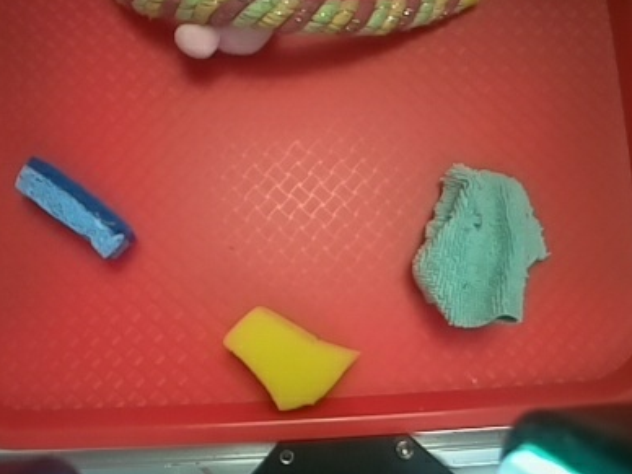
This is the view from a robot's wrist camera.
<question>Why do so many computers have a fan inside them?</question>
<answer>The fan moves air over the hot parts to keep them from overheating.</answer>
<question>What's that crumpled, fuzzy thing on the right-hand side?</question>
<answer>A piece of cloth</answer>
<question>What's the depth to the blue sponge at (75, 209)?</question>
<answer>26.9 centimeters.</answer>
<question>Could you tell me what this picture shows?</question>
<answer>A red tray holds a few small items, including a teal cloth, a yellow piece and a blue sponge-like block, with a braided, colourful object along the top edge.</answer>
<question>Estimate the camera's range to pixel (629, 74).</question>
<answer>30.8 centimeters.</answer>
<question>What's the camera depth reading for pixel (162, 241)?</question>
<answer>28.2 centimeters.</answer>
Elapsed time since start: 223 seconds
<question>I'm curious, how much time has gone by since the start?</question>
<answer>So far, 223 seconds have gone by.</answer>
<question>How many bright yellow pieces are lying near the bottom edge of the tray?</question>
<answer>Just one</answer>
<question>Say how far the blue sponge at (75, 209) is from pixel (481, 222).</question>
<answer>20.4 centimeters.</answer>
